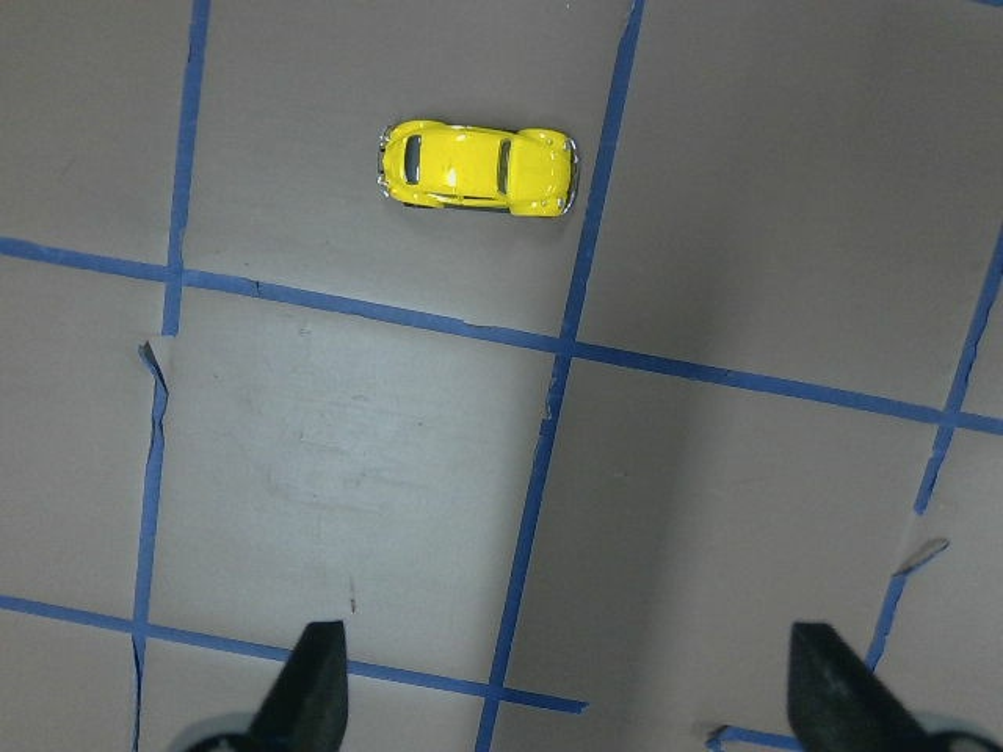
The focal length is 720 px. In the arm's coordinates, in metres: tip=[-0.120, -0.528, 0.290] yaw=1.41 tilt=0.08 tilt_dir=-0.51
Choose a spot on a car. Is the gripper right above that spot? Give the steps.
Car: at (436, 165)
Spot straight below the gripper: (538, 386)
Offset right in the image ≈ -0.056 m
Offset up in the image ≈ 0.130 m
Image right, in the arm's axes = (cos(yaw), sin(yaw)) = (cos(1.41), sin(1.41)) = (0.160, 0.987)
Image up, in the arm's axes = (-sin(yaw), cos(yaw)) = (-0.987, 0.160)
Move = offset right * image right + offset up * image up = -0.056 * (0.160, 0.987) + 0.130 * (-0.987, 0.160) = (-0.137, -0.034) m
Target = tip + move = (-0.120, -0.528) + (-0.137, -0.034) = (-0.257, -0.562) m
Length of the move = sqrt((-0.137)^2 + (-0.034)^2) = 0.141 m
Lined up (within 0.02 m)? 0.141 >= 0.02, so no
